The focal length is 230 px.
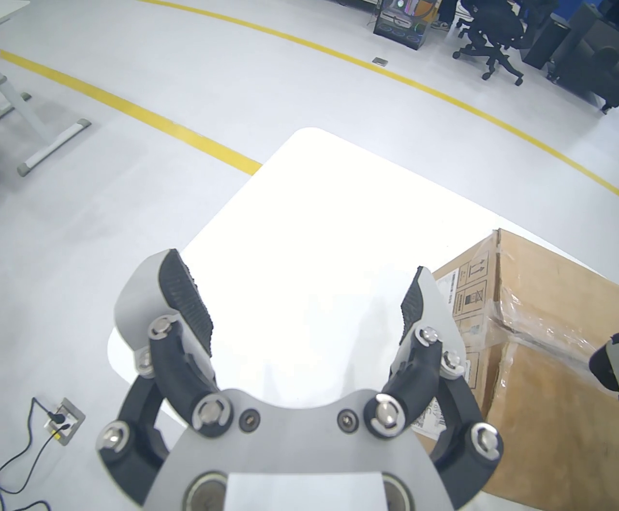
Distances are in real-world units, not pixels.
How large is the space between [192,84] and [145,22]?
1154mm

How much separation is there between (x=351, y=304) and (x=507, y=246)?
210 millimetres

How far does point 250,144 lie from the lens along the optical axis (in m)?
1.30

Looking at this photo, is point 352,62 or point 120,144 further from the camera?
point 352,62

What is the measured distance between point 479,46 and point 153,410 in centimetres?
325.3

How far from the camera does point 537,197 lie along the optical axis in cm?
138.1

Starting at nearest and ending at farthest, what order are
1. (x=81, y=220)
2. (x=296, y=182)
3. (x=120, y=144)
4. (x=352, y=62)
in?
(x=296, y=182) → (x=81, y=220) → (x=120, y=144) → (x=352, y=62)

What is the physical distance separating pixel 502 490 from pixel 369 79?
2.22m

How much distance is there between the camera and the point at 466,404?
7.2 cm

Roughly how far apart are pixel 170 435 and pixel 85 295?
632mm

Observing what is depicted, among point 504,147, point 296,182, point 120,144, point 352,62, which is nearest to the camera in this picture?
point 296,182

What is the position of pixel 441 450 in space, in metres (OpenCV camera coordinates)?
(0.043, 0.060, 0.067)

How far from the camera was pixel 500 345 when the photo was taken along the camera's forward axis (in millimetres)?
191

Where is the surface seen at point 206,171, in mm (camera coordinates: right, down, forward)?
(-496, -447, 1188)

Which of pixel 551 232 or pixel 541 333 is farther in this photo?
pixel 551 232

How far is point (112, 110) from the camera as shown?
1.32 meters

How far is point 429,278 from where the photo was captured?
0.352ft

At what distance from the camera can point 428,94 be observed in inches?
67.42

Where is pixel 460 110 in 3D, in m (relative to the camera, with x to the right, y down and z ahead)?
(1.204, -1.113, 1.673)

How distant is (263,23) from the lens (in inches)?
76.41

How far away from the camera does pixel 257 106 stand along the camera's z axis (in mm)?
1447

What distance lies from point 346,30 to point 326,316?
278.7cm

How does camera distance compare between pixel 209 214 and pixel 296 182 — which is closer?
pixel 296 182
